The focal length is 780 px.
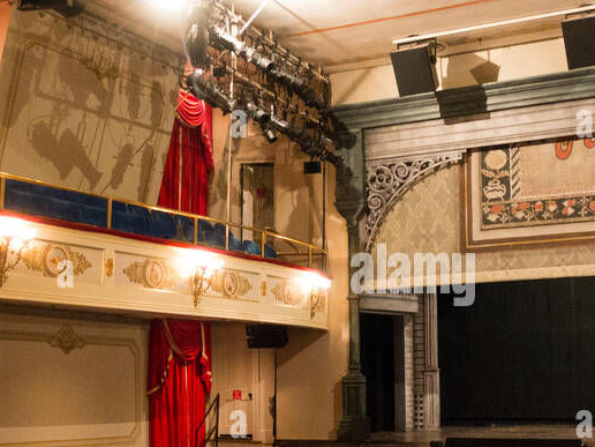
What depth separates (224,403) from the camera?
13.3m

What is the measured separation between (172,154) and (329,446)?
5087 millimetres

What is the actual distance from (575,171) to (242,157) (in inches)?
222

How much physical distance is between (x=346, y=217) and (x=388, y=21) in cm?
309

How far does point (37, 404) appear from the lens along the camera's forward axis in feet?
33.6

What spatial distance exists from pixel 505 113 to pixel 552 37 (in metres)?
1.37

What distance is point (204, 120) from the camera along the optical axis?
507 inches

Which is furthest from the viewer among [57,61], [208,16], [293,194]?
[293,194]

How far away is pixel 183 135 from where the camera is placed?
42.4ft

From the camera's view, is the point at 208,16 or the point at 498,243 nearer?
the point at 208,16

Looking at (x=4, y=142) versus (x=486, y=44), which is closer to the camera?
(x=4, y=142)

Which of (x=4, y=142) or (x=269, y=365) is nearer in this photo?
(x=4, y=142)

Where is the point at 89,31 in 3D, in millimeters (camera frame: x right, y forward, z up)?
(-2762, 11734, 2545)

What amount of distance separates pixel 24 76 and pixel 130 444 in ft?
16.5

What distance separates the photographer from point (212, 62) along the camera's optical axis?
10605 millimetres

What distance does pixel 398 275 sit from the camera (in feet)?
41.0

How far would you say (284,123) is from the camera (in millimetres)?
11814

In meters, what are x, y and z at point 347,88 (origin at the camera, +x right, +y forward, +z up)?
(0.90, 13.63, 2.22)

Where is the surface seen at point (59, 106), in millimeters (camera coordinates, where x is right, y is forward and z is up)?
(-3086, 11317, 1479)

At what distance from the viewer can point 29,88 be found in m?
10.9

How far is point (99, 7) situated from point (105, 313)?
4.16 meters

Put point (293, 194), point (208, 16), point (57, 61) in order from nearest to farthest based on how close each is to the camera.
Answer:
point (208, 16) → point (57, 61) → point (293, 194)

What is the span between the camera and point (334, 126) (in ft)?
44.1
